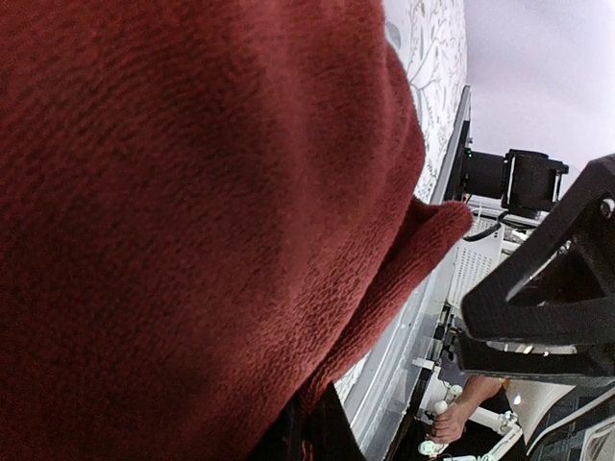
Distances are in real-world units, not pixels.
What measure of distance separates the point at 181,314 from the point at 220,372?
0.02 m

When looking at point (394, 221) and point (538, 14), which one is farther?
point (538, 14)

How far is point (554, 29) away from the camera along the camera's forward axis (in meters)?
0.36

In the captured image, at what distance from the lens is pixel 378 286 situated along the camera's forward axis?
10.0cm

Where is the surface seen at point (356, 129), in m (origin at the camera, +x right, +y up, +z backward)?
(0.012, 0.023, -0.076)

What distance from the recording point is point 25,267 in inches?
1.20

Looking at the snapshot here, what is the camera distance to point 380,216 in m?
0.10

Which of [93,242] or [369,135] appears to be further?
[369,135]

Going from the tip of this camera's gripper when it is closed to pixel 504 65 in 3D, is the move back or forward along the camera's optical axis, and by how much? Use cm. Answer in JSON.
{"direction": "forward", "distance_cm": 37.0}

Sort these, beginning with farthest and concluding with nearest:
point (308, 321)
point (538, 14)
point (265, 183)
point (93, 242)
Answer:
point (538, 14) > point (308, 321) > point (265, 183) > point (93, 242)

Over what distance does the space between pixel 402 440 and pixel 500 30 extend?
103.6cm

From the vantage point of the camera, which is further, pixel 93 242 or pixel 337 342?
pixel 337 342

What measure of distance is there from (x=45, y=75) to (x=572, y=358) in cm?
17.5

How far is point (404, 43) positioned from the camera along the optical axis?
5.63 inches

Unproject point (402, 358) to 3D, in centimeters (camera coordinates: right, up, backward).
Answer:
(10.2, -13.8, -31.1)

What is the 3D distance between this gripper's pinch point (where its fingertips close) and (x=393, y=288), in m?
0.04

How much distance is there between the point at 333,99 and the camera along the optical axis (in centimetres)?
6.8

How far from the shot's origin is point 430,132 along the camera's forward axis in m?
0.22

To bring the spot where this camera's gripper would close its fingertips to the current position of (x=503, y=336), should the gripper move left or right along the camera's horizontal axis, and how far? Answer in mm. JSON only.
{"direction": "right", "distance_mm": 59}

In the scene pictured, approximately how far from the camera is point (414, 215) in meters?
0.11

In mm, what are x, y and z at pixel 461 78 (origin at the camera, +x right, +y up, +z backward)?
(214, 201, -380)

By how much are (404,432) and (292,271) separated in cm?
97.9

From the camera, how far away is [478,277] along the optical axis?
74.6cm

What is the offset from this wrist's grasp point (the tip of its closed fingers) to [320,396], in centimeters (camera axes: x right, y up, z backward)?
(0.4, 0.6, 1.4)

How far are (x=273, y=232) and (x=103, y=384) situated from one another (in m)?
0.04

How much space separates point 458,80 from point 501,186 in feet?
0.50

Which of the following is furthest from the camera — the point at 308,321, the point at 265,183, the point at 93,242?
the point at 308,321
